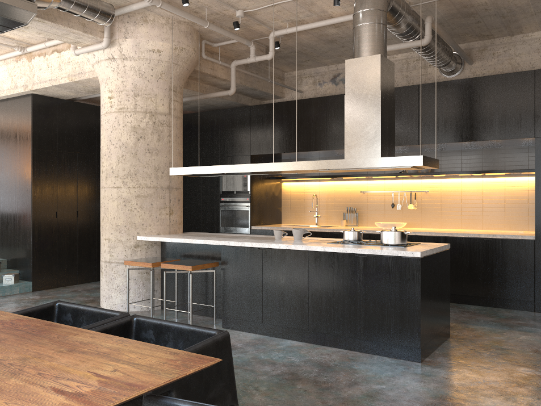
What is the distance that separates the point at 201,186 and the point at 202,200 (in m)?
0.26

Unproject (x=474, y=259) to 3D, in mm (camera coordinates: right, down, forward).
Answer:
(2700, 742, 6632)

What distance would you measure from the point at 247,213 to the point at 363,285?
14.3 feet

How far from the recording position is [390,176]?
7.93 m

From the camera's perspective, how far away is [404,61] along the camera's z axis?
8.19 m

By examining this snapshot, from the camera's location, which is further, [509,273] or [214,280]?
[509,273]

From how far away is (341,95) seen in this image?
769 cm

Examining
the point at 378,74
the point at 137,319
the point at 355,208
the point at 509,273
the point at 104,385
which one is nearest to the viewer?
the point at 104,385

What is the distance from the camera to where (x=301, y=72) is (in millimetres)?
9270

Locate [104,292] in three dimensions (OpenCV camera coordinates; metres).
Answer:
(-2.14, 1.15, 6.51)

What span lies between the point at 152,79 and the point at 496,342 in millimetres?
4938

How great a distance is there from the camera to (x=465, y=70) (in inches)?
302

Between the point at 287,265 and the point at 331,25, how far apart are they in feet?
12.0

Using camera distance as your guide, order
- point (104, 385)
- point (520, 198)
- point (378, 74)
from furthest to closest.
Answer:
point (520, 198) > point (378, 74) > point (104, 385)

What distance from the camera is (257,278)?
521 cm

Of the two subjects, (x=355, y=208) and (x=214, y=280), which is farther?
(x=355, y=208)

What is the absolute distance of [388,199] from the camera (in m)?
8.34

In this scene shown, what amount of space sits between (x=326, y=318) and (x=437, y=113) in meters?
3.61

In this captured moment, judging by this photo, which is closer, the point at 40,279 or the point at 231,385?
the point at 231,385

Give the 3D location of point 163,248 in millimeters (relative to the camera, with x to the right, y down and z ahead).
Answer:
(-1367, 578, 6429)

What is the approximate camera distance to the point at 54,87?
726 centimetres

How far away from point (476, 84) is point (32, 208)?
664 centimetres

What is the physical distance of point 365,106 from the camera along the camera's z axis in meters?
4.85
